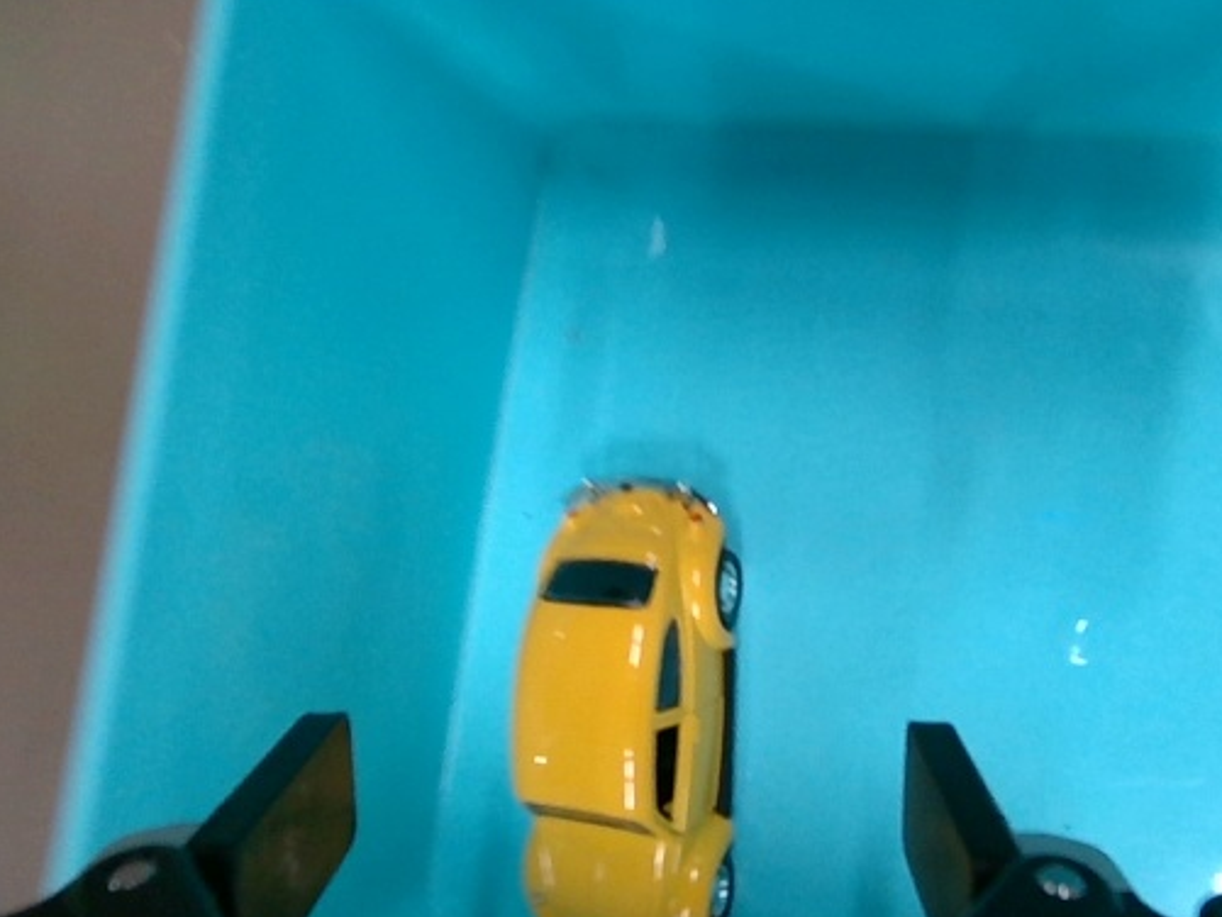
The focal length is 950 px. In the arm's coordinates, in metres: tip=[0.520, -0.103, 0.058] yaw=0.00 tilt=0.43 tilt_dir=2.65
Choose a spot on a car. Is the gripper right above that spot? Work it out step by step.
Car: pixel (630, 759)
Where the gripper would land: (749, 672)
Gap right in the picture ≈ -0.016 m
Gap up in the picture ≈ -0.013 m
Picture right, in the arm's axes = (cos(yaw), sin(yaw)) = (cos(0.00), sin(0.00)) = (1.000, 0.000)
Picture up, in the arm's axes = (-sin(yaw), cos(yaw)) = (0.000, 1.000)
Move = gap right · picture right + gap up · picture up = -0.016 · (1.000, 0.000) + (-0.013) · (0.000, 1.000) = (-0.016, -0.013) m
Target = tip + move = (0.520, -0.103) + (-0.016, -0.013) = (0.504, -0.116) m
Distance to move = √((-0.016)² + (-0.013)²) = 0.021 m
Lined up (within 0.02 m)? 0.021 ≥ 0.02, so no
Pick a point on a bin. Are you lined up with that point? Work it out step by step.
Bin: pixel (184, 396)
Where the gripper would land: (749, 672)
Gap right in the picture ≈ -0.076 m
Gap up in the picture ≈ 0.061 m
Picture right, in the arm's axes = (cos(yaw), sin(yaw)) = (cos(0.00), sin(0.00)) = (1.000, 0.000)
Picture up, in the arm's axes = (-sin(yaw), cos(yaw)) = (0.000, 1.000)
Move = gap right · picture right + gap up · picture up = -0.076 · (1.000, 0.000) + 0.061 · (0.000, 1.000) = (-0.076, 0.061) m
Target = tip + move = (0.520, -0.103) + (-0.076, 0.061) = (0.444, -0.042) m
Distance to move = √((-0.076)² + 0.061²) = 0.097 m
Lined up (within 0.02 m)? 0.097 ≥ 0.02, so no
